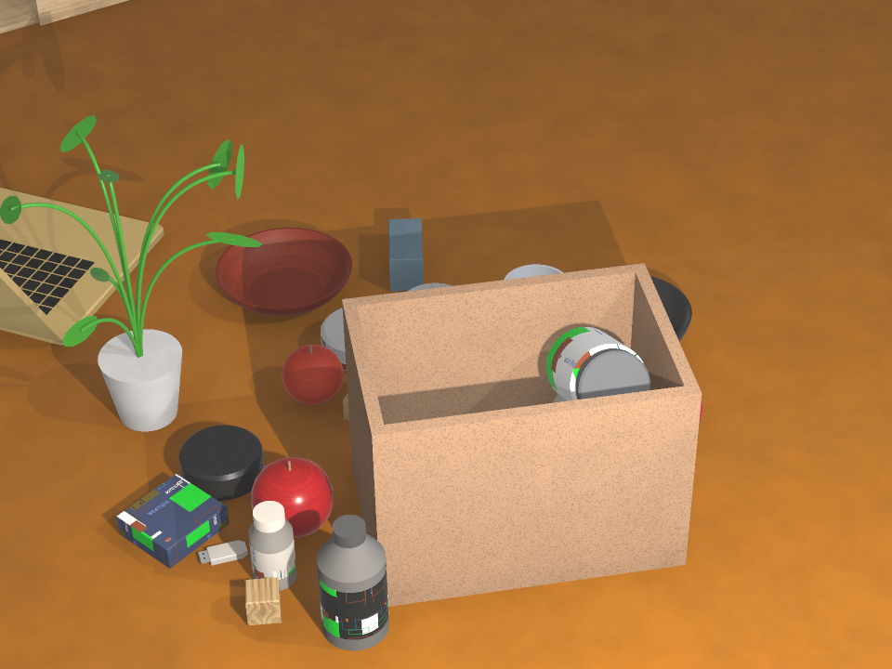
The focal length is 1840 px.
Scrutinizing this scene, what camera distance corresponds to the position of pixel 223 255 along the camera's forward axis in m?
2.141

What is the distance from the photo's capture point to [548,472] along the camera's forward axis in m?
1.686

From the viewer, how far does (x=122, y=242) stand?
72.69 inches

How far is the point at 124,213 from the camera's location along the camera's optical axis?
2276 mm

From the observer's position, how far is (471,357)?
1.831 m

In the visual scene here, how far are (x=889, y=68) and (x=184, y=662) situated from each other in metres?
1.351

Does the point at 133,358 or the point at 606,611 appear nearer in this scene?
the point at 606,611

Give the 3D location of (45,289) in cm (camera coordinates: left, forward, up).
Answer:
(46.4, 213.6, 5.2)

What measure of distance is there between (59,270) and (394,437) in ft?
2.281

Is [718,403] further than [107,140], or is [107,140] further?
[107,140]

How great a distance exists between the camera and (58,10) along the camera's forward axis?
2642 millimetres

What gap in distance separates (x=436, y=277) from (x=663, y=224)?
295mm

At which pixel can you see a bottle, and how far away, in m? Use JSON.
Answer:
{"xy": [352, 586], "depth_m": 1.663}

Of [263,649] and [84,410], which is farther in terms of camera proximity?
[84,410]

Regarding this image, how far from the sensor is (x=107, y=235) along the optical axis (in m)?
2.219

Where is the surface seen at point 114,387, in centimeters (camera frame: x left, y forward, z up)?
(34.5, 191.8, -5.6)

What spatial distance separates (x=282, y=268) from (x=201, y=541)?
1.490ft

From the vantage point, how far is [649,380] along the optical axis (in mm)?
1710
